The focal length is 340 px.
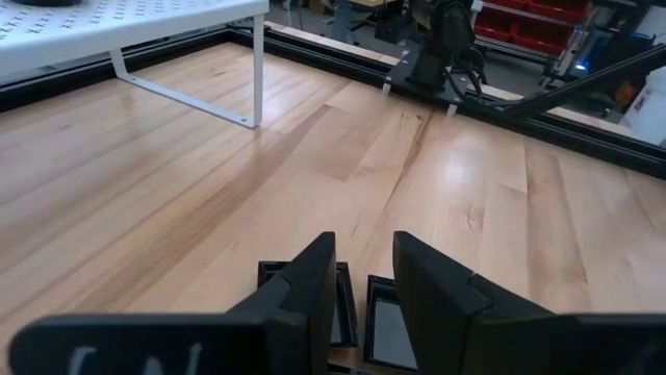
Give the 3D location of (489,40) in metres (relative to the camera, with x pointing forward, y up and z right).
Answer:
(3.558, 1.601, 1.639)

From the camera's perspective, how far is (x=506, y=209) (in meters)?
0.35

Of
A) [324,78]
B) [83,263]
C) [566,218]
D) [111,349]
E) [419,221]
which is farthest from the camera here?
[324,78]

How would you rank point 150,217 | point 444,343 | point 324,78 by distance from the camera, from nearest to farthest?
1. point 444,343
2. point 150,217
3. point 324,78

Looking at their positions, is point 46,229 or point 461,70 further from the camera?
point 461,70

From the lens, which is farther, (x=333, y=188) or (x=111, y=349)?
(x=333, y=188)

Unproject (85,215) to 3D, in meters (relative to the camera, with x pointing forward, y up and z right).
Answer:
(0.255, -0.019, -0.191)

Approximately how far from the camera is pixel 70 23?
18.5 centimetres

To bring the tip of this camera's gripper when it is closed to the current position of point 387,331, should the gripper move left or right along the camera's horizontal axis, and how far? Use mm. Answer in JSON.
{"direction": "right", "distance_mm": 23}

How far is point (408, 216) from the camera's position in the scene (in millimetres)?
315

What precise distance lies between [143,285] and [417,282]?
0.20 m

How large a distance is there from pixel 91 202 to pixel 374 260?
0.751ft

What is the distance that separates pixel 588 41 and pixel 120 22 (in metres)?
3.90

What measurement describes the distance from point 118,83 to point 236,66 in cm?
17.2

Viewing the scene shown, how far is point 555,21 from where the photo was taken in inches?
126.46

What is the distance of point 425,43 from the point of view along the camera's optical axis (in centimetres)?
50.1

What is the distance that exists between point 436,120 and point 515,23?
3.73 meters

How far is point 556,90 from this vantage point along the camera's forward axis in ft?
1.49

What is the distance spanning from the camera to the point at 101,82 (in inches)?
16.58

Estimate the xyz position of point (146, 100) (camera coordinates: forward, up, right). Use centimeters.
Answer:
(40.5, 10.9, -22.9)

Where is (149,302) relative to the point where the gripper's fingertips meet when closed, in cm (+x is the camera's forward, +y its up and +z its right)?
(10.0, -5.1, -12.7)

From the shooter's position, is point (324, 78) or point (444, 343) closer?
point (444, 343)

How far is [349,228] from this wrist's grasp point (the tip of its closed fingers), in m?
0.18

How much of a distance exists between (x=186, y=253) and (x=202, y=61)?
1.264ft

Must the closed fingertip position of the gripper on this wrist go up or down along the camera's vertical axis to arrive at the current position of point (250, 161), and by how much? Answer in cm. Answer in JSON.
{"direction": "up", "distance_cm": 4.8}

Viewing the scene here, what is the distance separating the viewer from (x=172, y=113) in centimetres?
39.1

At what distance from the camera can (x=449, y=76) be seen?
1.729 feet
